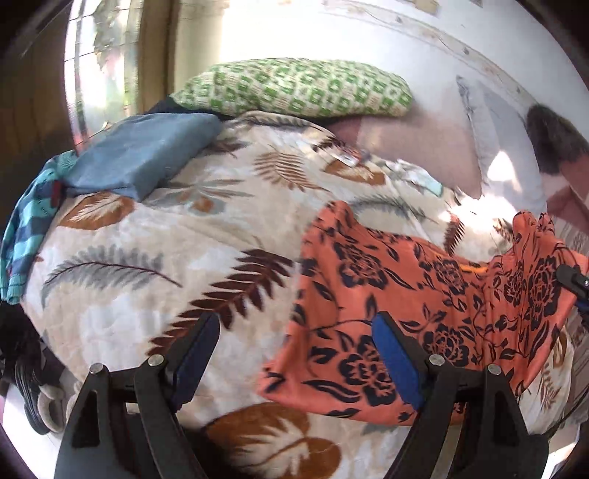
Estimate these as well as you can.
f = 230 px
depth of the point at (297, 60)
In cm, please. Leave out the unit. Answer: 49.7
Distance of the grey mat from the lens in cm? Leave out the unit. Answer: Not visible.
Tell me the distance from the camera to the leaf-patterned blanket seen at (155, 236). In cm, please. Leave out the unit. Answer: 25.8
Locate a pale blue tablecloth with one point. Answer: No pale blue tablecloth in view.
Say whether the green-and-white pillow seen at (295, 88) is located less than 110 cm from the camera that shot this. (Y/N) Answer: Y.
